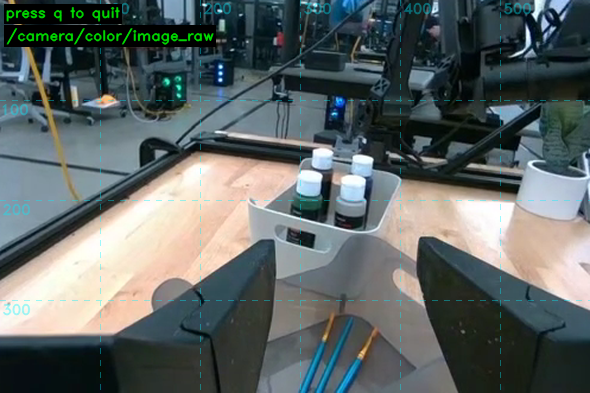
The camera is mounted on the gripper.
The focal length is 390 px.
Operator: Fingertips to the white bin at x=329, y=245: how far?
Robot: 25.1 centimeters.
